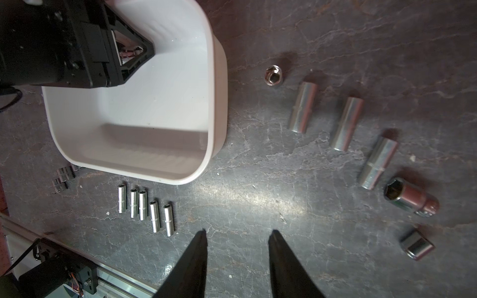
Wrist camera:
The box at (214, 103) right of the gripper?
No

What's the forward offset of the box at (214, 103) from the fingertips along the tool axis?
80 mm

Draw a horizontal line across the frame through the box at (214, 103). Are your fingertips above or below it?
Below

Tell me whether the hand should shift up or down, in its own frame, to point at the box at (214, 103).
Up

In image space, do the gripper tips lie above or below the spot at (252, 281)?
Above

